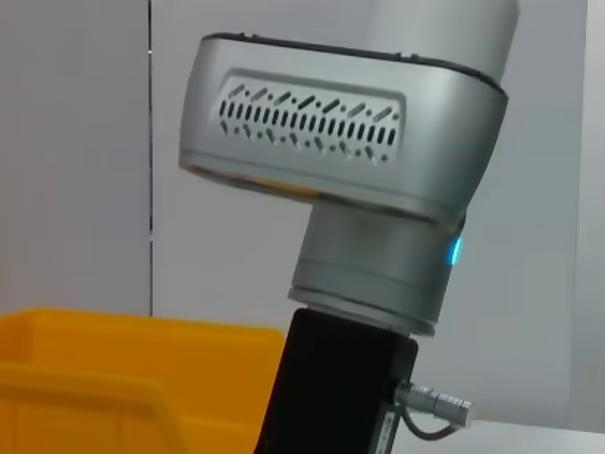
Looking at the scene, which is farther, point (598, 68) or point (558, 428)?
point (598, 68)

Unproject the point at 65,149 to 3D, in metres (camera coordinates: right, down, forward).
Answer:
(-0.196, -0.064, 0.750)

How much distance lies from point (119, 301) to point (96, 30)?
0.810 feet

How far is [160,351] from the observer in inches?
22.44

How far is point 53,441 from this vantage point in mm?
449

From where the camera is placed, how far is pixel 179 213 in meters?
0.88

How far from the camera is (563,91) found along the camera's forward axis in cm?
77.4

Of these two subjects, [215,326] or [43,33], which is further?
[43,33]

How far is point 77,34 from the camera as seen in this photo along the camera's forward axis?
2.493ft

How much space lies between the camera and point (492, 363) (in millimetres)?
801

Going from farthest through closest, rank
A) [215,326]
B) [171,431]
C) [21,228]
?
[21,228] → [215,326] → [171,431]

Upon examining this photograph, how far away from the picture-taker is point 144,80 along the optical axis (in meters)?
0.87

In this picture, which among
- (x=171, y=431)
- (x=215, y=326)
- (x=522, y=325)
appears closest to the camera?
(x=171, y=431)

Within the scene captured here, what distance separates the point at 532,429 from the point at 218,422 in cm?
32.4

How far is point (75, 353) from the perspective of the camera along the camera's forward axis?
23.32 inches

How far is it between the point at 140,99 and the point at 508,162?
35.1cm

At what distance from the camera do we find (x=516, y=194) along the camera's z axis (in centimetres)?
78.8

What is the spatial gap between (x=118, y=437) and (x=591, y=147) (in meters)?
1.87

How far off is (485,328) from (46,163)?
0.40 m

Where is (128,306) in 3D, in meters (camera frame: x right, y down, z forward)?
(-0.166, 0.076, 0.858)

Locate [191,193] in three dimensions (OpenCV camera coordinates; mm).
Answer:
(-108, -33, 875)

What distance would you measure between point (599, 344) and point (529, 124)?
60.07 inches

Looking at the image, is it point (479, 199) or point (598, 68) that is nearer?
point (479, 199)
